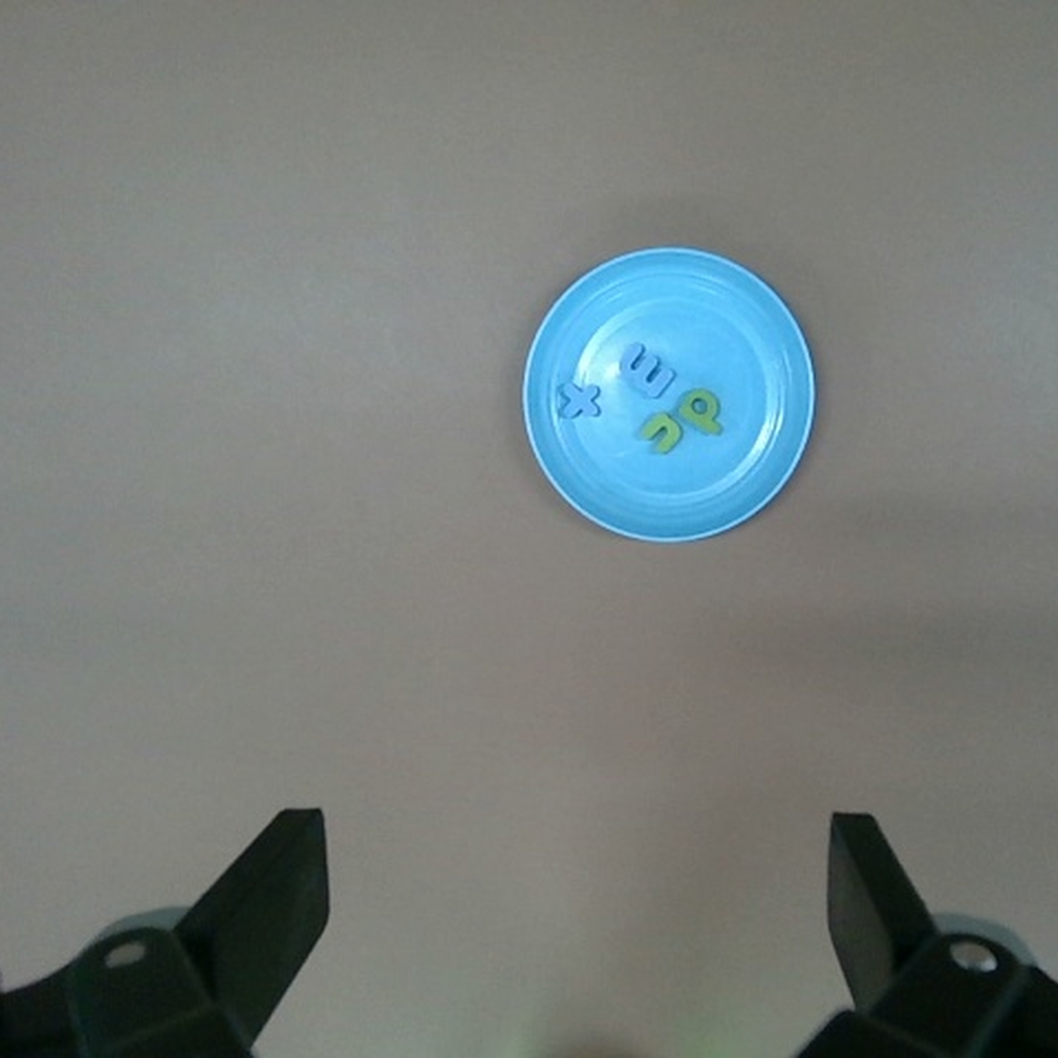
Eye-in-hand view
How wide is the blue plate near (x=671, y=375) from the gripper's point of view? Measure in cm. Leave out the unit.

19.7

